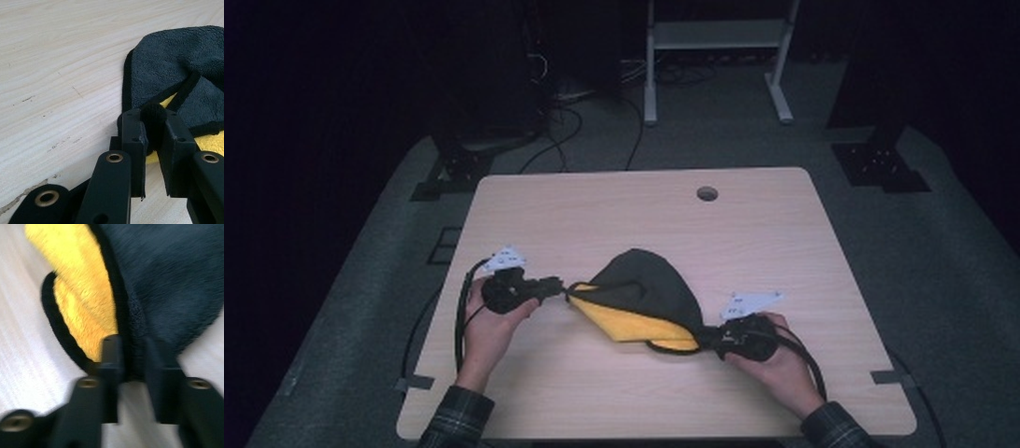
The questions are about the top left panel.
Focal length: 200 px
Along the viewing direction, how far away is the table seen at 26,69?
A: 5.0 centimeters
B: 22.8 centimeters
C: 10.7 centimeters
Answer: B
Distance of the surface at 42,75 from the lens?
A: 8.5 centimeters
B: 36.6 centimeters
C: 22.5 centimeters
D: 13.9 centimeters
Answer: C
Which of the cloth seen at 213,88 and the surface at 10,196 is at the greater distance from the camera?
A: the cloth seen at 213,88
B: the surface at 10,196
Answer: A
